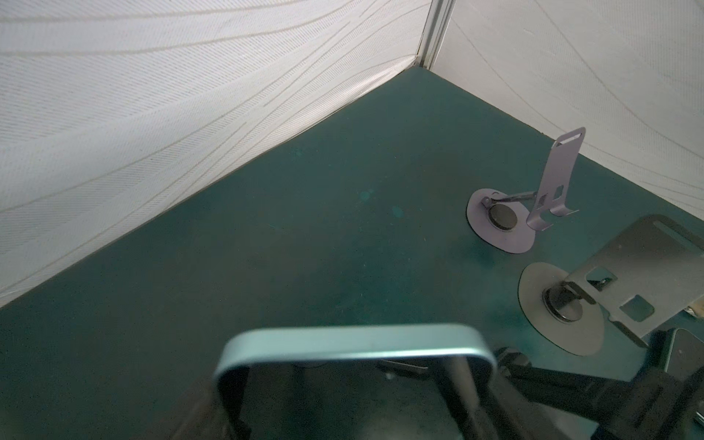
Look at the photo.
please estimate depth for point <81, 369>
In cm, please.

19.5 cm.

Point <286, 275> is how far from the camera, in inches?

Depth: 9.8 in.

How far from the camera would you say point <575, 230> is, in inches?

About 12.1 in.

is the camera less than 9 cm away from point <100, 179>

no

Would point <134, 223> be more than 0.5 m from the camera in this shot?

no

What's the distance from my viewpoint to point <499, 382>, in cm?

6.8 cm from the camera.

